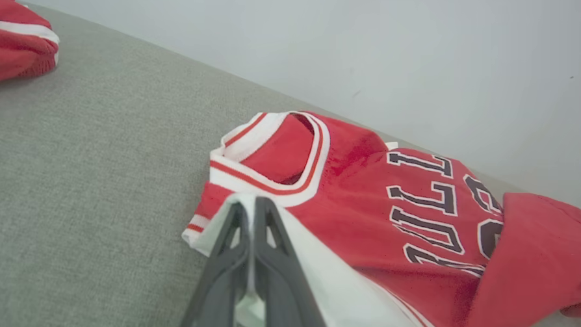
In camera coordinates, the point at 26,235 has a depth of 13.9 cm.
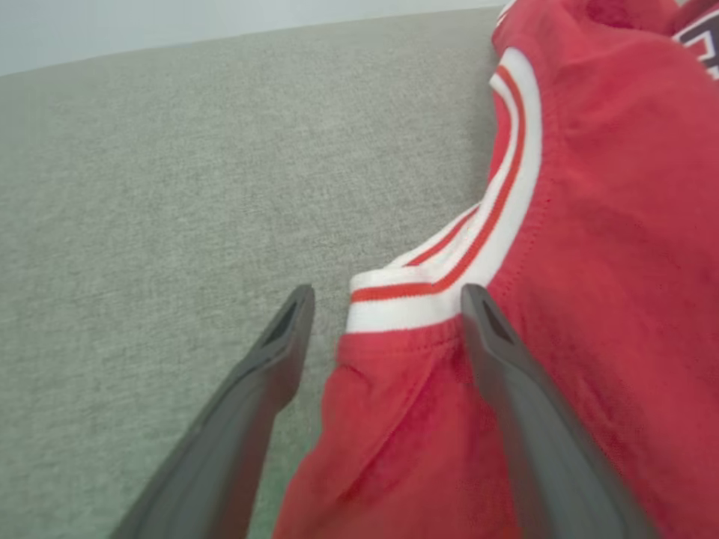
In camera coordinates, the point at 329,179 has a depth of 15.2 cm.
